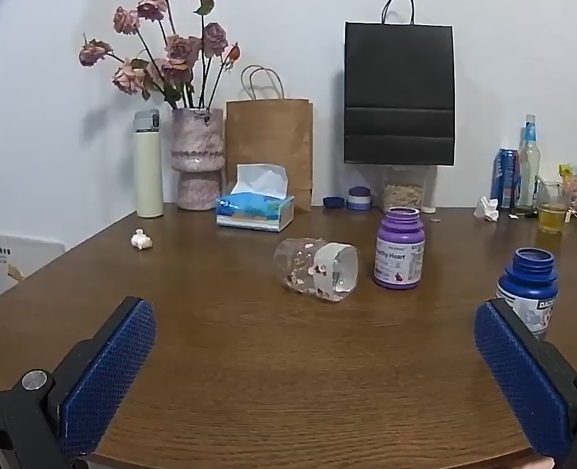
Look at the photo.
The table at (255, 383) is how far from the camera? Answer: 30cm
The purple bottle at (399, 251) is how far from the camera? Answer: 46cm
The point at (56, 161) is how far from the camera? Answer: 98cm
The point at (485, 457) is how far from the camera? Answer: 20cm
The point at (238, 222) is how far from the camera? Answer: 74cm
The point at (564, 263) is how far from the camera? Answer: 53cm
